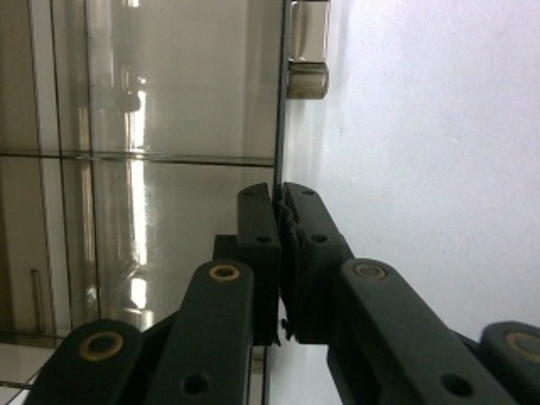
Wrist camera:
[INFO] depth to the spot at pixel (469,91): 11.3 cm.
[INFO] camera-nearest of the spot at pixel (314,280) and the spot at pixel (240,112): The spot at pixel (314,280).
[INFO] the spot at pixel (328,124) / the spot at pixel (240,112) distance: 2.8 cm.
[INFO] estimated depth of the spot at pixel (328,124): 11.7 cm.
